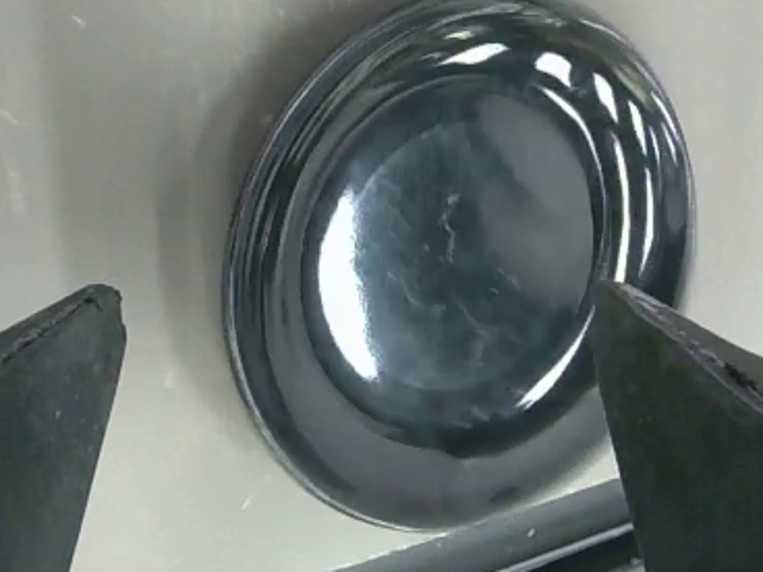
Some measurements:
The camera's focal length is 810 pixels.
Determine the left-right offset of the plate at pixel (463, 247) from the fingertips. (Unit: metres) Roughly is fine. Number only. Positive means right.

0.03

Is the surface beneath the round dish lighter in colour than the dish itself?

Yes, it is lighter.

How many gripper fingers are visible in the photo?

Two gripper fingers are visible.

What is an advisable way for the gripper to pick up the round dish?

It should grasp the dish gently but firmly by its rim, as the glossy surface may be slippery.

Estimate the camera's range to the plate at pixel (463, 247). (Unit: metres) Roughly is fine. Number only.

0.23

